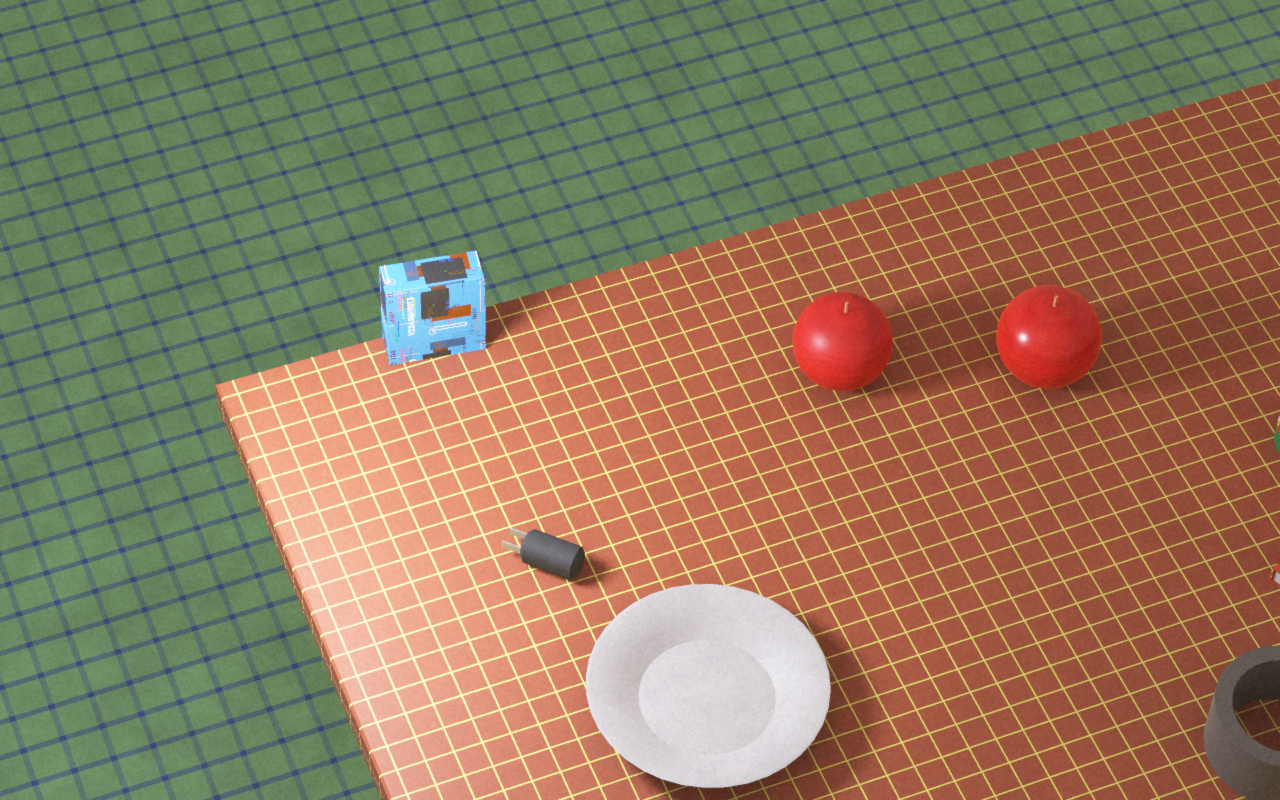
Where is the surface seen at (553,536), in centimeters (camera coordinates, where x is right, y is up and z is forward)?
(-6.1, -9.7, 243.6)

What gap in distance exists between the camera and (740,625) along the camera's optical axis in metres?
2.41

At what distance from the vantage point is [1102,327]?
102.35 inches

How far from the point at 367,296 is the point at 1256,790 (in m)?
1.62

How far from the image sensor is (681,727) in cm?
235.9

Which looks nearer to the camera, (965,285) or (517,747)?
(517,747)

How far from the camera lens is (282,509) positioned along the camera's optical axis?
247.2cm

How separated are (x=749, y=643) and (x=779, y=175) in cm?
152.4

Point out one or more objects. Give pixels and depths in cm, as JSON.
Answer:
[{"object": "box", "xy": [433, 307], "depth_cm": 251.8}, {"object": "plug", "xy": [548, 553], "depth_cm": 242.5}]

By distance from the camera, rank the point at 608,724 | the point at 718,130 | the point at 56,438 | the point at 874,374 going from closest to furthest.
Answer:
the point at 608,724, the point at 874,374, the point at 56,438, the point at 718,130

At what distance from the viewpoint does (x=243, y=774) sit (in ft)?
10.99

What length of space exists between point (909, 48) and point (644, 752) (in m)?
1.81

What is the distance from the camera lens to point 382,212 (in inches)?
150.11

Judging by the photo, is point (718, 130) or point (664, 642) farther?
point (718, 130)

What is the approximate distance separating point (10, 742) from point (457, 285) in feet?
3.52

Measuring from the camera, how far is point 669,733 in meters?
2.36

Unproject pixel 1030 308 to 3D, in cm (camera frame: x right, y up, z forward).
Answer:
(28.6, 6.7, 251.9)

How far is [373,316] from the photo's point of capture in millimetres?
3718
